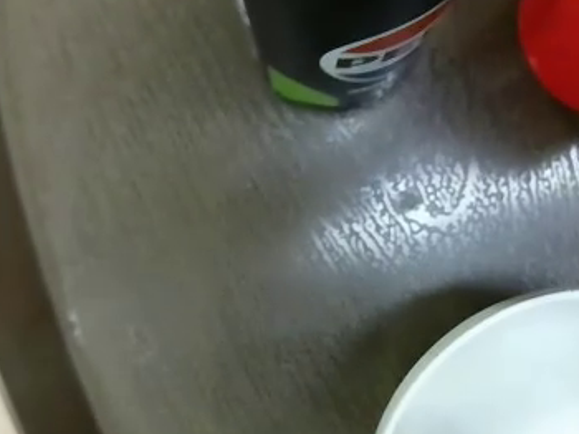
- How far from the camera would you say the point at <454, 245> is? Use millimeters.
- 195 mm
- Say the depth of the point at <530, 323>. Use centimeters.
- 15.3 cm
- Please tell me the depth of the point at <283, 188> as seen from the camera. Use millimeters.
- 194 mm
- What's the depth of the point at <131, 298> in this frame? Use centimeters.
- 19.1 cm
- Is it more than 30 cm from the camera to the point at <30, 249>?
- no
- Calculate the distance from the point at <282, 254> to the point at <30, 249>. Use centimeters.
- 8.6 cm
